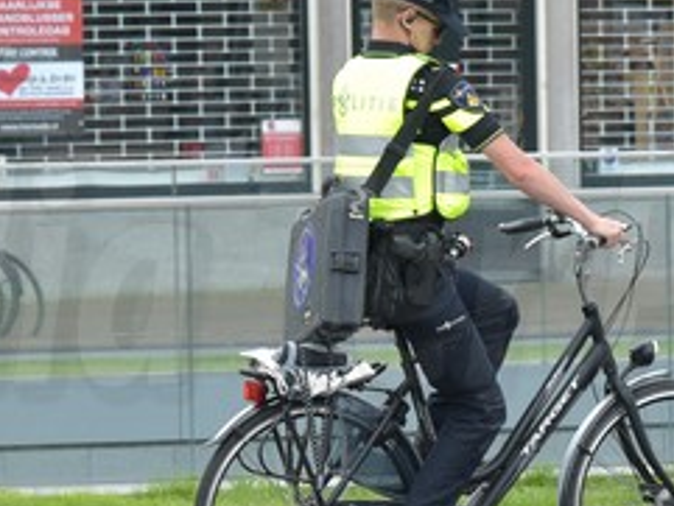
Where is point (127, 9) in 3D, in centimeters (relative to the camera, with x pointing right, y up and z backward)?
(-183, 213, -2987)

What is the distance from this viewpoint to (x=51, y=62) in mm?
29759

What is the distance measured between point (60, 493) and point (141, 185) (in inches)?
452

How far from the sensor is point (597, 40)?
30695 millimetres

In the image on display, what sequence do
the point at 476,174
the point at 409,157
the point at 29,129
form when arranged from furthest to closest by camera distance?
the point at 29,129 > the point at 476,174 > the point at 409,157

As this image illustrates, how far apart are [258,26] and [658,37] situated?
12.1ft

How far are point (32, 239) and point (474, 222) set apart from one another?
80.9 inches

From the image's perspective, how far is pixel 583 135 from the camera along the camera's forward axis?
3074 cm

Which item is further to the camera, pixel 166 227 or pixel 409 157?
pixel 166 227

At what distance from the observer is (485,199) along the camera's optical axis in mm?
15583

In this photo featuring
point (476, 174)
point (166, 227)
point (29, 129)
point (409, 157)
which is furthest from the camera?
point (29, 129)

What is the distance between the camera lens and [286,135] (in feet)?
99.4

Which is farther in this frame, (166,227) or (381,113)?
(166,227)

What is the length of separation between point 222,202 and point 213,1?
15.1m

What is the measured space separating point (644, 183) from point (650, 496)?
18147 millimetres

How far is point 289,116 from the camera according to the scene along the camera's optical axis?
30.4 meters

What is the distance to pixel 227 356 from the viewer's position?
50.1 feet

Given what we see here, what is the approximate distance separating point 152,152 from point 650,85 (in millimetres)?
4603

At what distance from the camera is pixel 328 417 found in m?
9.85

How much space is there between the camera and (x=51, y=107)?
29818mm

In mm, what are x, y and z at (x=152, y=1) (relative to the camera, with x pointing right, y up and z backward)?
(-1616, 2206, -29908)

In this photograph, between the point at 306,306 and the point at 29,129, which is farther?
the point at 29,129

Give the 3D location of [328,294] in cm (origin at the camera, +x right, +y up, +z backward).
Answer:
(-2, -12, -961)
